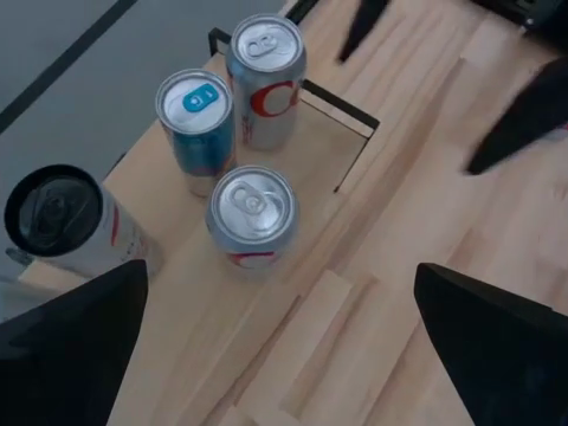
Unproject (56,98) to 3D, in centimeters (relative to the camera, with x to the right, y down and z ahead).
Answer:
(-89.5, -44.9, 143.8)

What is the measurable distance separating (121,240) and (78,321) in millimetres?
181

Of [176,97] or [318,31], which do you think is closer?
[176,97]

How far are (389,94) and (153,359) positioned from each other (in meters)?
0.51

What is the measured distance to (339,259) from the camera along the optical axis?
1.702 ft

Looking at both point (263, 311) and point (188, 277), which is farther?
point (263, 311)

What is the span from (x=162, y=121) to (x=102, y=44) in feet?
5.23

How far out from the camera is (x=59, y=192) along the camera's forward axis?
0.669ft

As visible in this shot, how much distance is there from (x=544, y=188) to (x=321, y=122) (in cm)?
38.2

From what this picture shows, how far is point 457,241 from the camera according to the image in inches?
21.32

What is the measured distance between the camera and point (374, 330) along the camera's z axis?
1.621 ft

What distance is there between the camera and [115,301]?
8.1 cm

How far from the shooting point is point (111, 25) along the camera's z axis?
5.157ft

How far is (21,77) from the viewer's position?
1.46m

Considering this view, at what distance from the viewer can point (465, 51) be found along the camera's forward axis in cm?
64.8

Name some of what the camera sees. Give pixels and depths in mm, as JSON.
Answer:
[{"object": "small blue can", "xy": [195, 113], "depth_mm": 253}]

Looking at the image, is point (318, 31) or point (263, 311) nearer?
point (263, 311)

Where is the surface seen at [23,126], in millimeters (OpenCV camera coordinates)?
(-999, -333, 1391)
